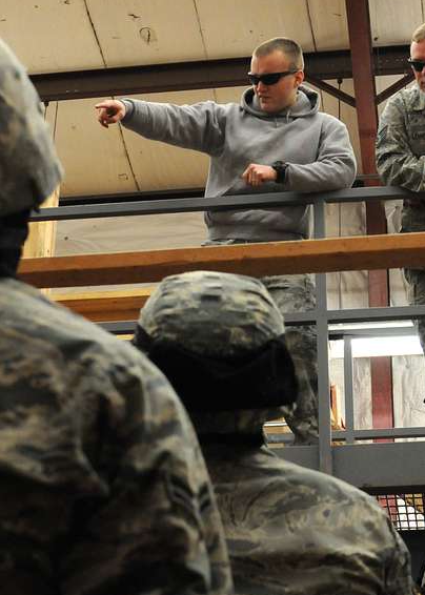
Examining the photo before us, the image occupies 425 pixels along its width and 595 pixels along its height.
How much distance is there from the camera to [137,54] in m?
14.1

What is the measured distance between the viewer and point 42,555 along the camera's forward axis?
5.62 feet

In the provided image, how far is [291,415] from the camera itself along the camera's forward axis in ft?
20.1

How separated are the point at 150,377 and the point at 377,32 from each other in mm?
12118

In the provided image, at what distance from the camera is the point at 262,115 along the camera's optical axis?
22.0 ft

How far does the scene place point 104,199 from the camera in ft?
51.8

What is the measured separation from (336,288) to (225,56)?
3.15 m

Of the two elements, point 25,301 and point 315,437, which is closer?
point 25,301

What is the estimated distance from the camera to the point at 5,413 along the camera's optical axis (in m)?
1.73

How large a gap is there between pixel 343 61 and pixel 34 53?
298cm

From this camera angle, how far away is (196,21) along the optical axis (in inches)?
542

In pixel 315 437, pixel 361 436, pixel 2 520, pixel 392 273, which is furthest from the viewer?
pixel 392 273

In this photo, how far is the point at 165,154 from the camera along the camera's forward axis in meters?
15.2

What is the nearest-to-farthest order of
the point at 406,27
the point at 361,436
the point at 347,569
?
the point at 347,569 → the point at 361,436 → the point at 406,27

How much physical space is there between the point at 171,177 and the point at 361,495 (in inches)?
505

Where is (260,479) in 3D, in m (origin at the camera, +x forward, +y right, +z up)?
(2.76, 0.09, -0.35)

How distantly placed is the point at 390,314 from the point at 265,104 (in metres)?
1.22

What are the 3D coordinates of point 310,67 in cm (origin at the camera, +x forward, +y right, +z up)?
(1394, 95, 221)

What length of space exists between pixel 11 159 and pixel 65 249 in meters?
13.9

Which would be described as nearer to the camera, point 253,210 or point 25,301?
point 25,301

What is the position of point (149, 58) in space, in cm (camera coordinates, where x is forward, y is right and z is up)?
(1421, -61, 234)

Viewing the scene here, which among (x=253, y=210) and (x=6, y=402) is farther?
(x=253, y=210)

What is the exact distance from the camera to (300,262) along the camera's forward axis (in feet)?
18.8
